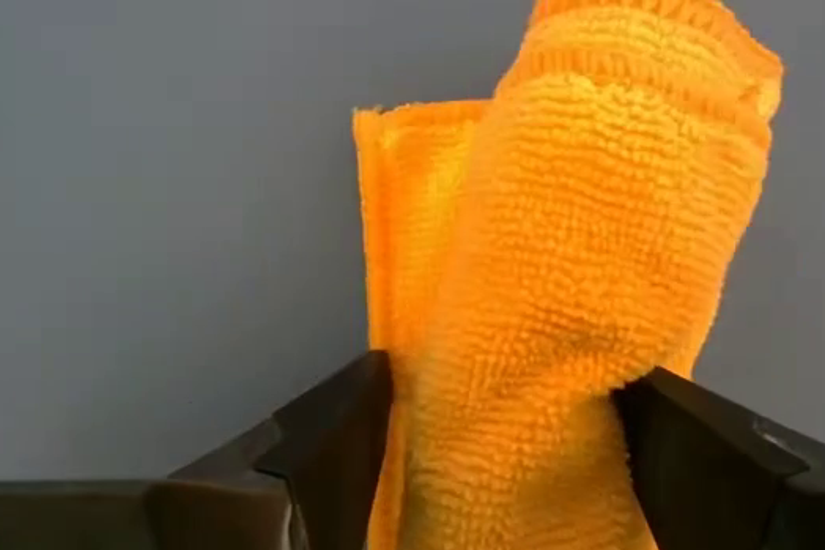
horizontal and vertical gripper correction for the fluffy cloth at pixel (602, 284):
Right 1.5 centimetres and up 2.7 centimetres
